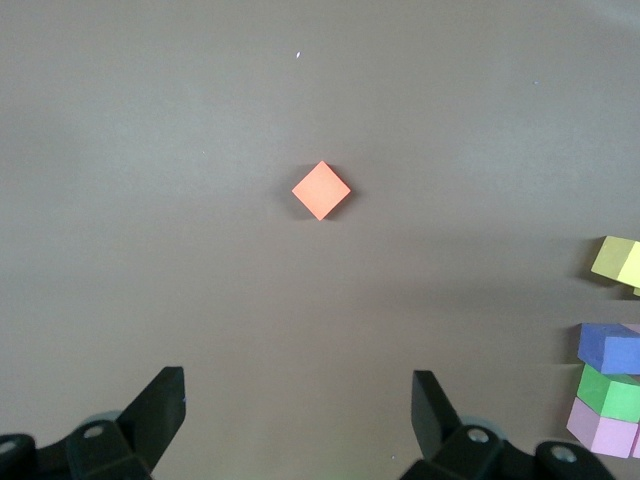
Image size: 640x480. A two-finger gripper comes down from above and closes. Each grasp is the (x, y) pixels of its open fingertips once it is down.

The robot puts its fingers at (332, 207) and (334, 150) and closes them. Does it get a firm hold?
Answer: No

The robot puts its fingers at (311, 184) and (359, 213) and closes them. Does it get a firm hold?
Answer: No

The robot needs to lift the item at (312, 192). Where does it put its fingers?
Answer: [[302, 210], [341, 171]]

